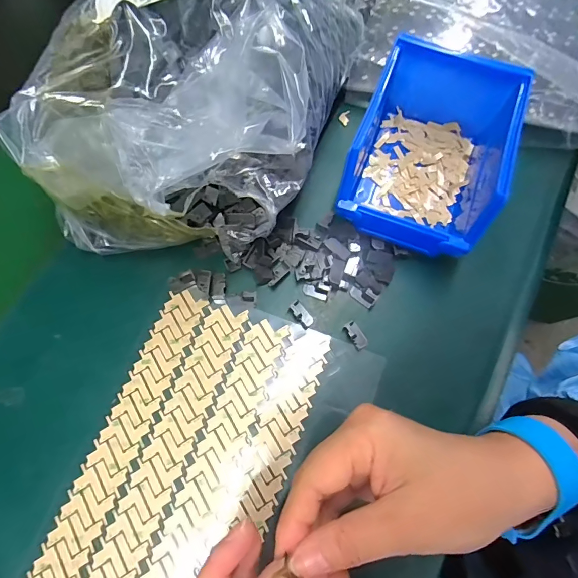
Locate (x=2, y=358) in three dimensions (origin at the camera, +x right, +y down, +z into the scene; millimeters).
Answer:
(-213, 52, 276)

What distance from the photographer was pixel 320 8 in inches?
11.13

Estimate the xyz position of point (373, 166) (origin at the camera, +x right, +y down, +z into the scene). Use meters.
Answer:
(0.074, -0.108, 0.327)

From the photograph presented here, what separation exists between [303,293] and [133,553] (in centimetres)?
20.9

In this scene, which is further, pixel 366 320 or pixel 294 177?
pixel 366 320

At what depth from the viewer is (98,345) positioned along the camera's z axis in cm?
28.7

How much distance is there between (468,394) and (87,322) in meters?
0.294

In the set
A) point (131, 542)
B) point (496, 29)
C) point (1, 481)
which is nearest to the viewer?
point (131, 542)

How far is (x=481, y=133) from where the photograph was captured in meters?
0.325

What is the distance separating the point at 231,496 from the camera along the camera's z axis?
0.827 feet

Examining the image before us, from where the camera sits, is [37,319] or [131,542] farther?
[37,319]

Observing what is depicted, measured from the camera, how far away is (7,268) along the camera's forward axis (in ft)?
1.040

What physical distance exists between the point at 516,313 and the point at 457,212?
3.67 inches

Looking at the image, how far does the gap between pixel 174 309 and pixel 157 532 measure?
15.1 cm

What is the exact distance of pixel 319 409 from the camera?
269mm

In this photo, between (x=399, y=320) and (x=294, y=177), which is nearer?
(x=294, y=177)

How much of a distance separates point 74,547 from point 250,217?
24.7cm

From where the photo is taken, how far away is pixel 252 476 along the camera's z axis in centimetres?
25.6

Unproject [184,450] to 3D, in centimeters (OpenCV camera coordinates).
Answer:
(-7.3, 11.3, 26.1)

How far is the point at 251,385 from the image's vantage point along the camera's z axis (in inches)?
10.79

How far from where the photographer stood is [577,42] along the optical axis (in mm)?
351

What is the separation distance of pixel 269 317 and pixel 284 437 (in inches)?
3.45

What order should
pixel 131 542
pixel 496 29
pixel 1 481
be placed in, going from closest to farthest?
pixel 131 542
pixel 1 481
pixel 496 29
